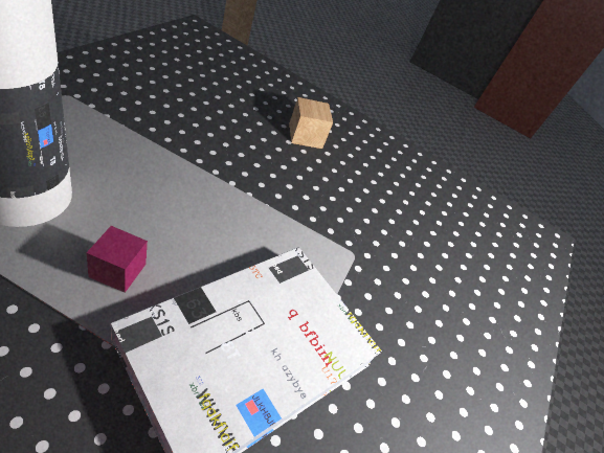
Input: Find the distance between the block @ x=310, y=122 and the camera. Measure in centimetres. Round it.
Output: Roughly 63 centimetres
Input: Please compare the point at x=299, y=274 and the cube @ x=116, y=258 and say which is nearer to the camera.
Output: The cube @ x=116, y=258
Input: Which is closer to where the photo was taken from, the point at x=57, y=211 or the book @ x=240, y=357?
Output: The book @ x=240, y=357
